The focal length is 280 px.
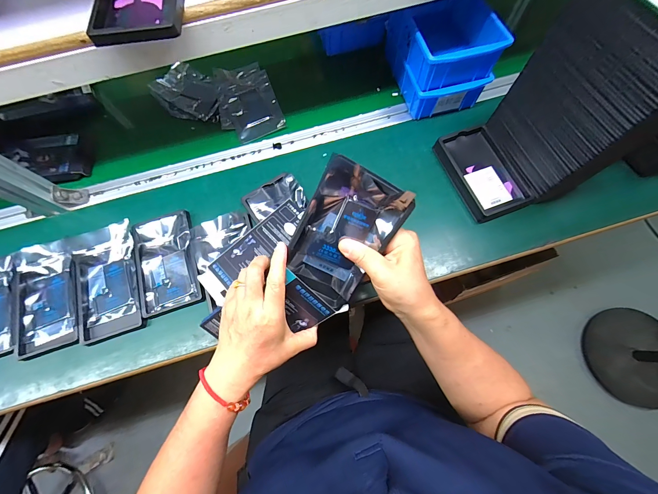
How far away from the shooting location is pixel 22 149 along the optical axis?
52.0cm

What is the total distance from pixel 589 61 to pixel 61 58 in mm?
605

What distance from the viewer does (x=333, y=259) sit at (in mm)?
322

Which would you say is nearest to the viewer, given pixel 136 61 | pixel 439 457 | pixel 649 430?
pixel 439 457

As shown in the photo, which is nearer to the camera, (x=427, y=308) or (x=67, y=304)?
(x=427, y=308)

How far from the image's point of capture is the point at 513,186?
473 millimetres

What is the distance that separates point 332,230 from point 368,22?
475 mm

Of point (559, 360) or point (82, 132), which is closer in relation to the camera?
point (82, 132)

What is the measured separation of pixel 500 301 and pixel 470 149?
83.2 centimetres

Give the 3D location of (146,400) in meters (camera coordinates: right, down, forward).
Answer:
(-0.692, 0.582, 1.080)

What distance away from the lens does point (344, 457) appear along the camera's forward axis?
26.6cm

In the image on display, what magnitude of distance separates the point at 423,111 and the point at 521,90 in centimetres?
14.9

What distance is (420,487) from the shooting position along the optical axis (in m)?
0.221

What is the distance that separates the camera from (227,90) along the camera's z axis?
0.565m

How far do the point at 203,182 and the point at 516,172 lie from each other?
0.538 meters

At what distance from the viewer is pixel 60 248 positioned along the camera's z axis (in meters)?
0.456

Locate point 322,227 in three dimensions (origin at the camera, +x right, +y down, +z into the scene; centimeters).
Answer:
(-0.7, -2.1, 31.0)

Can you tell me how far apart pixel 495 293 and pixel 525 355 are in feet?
0.836

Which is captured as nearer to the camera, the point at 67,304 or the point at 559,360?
the point at 67,304

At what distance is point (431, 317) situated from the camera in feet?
0.985

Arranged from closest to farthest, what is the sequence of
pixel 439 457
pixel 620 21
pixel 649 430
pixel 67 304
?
pixel 439 457 < pixel 620 21 < pixel 67 304 < pixel 649 430

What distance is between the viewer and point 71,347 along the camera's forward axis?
1.418 ft

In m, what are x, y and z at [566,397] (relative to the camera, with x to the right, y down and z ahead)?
(0.877, 0.555, 1.049)
